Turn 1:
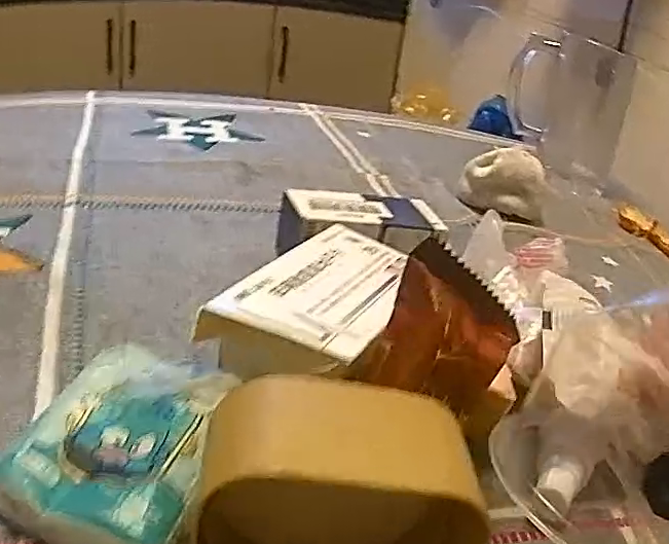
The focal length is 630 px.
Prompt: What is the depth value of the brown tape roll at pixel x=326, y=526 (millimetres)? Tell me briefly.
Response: 123 millimetres from the camera.

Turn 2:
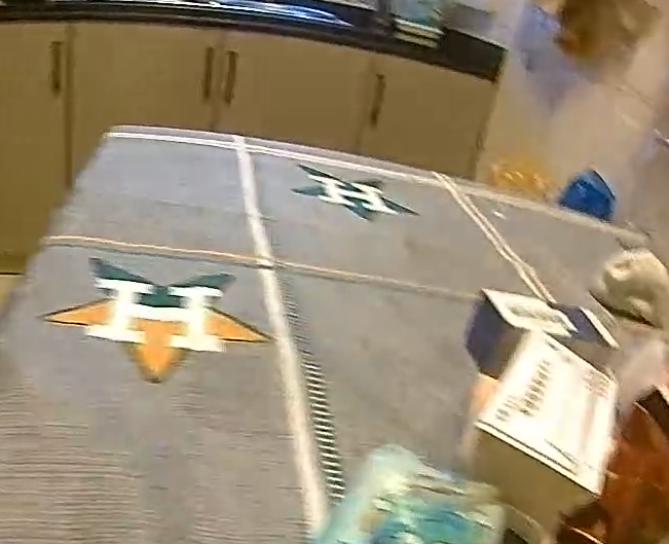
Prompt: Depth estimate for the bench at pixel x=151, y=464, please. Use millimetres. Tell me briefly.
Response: Depth: 208 millimetres.

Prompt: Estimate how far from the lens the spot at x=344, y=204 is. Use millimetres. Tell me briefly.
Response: Estimated at 512 millimetres.

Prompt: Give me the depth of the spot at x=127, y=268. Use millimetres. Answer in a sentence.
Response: I'd say 332 millimetres.

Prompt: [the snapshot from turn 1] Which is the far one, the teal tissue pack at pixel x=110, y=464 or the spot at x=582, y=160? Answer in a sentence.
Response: The spot at x=582, y=160, it's more distant.

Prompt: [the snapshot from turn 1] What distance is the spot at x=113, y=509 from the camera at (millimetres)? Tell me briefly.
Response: Estimated at 142 millimetres.

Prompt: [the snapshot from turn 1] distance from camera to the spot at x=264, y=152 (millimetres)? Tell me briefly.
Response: Around 479 millimetres.

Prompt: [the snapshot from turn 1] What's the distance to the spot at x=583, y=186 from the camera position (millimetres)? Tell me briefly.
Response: About 611 millimetres from the camera.

